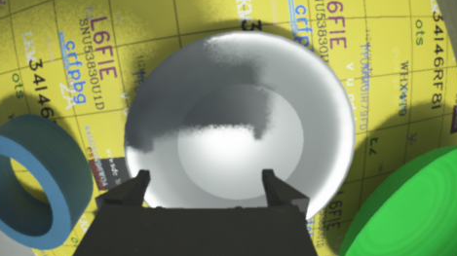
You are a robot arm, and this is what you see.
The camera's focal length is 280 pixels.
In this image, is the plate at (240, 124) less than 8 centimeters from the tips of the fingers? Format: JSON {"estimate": true}
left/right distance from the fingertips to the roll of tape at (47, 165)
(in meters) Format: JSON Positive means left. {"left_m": 0.106}
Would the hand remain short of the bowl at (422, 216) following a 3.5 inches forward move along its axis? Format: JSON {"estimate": false}
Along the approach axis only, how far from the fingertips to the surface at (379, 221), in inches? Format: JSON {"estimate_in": 1.4}
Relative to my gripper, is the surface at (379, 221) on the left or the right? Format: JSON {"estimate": "right"}
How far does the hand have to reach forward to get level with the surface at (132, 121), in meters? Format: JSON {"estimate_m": 0.017}
